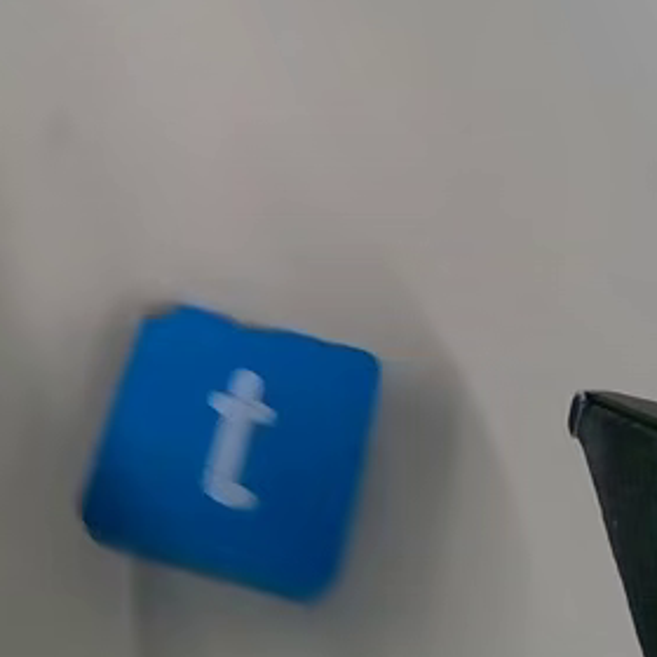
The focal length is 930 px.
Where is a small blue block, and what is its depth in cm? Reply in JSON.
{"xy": [235, 439], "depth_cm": 12.0}
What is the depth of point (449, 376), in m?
0.13
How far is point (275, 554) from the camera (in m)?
0.12
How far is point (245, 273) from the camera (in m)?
0.14
